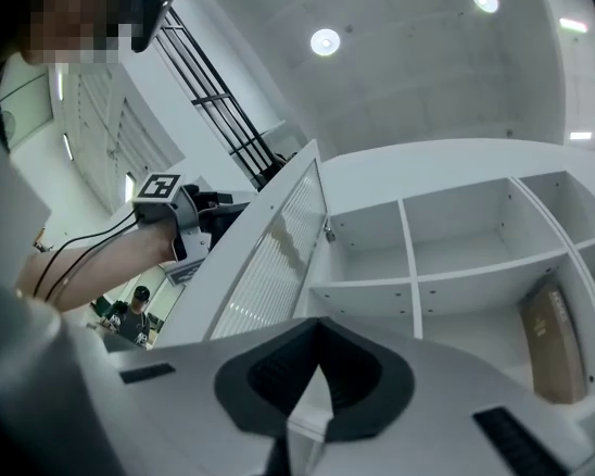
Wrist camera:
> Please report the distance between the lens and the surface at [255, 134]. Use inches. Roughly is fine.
91 inches
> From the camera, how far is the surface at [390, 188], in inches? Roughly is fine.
37 inches
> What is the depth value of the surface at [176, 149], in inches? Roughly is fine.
49 inches
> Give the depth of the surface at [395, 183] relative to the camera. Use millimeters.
954 millimeters
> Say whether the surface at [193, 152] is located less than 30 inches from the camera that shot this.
No
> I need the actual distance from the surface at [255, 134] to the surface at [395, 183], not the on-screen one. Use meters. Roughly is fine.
2.26 meters
